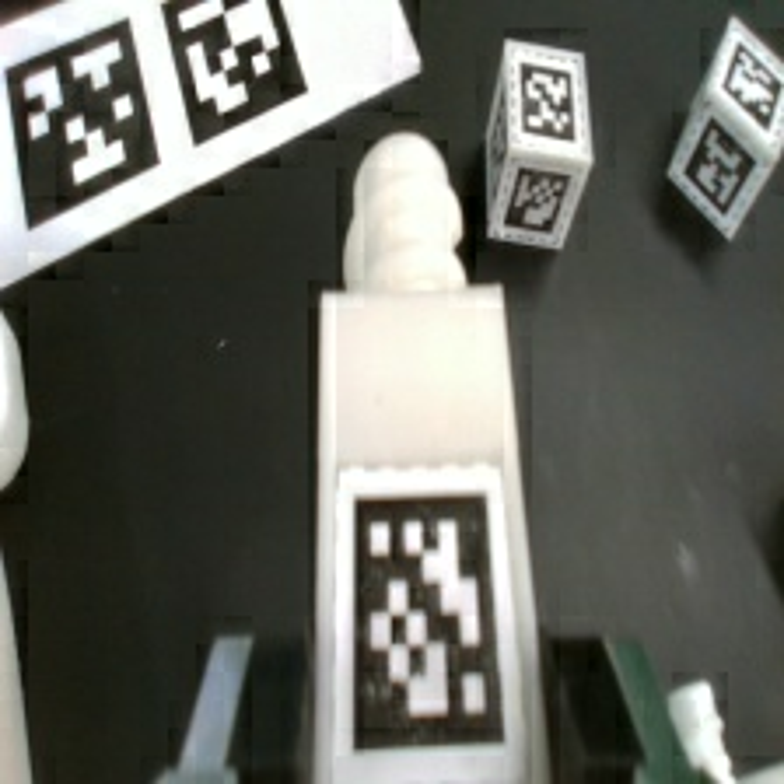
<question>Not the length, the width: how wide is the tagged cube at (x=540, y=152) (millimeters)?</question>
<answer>39 millimeters</answer>
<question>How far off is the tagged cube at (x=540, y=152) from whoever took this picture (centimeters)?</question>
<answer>19.9 centimeters</answer>
